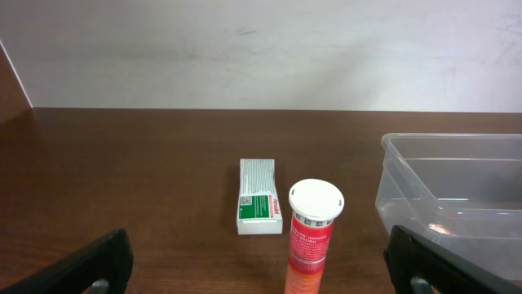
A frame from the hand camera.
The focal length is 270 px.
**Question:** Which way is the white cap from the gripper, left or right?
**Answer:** right

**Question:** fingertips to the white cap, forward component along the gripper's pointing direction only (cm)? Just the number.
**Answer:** 6.3

